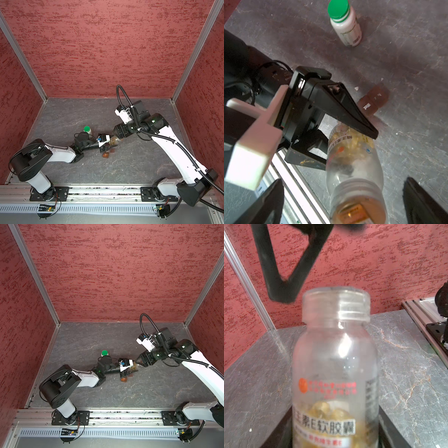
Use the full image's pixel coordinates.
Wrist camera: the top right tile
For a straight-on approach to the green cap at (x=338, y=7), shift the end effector 1 mm to the left and 102 mm up.
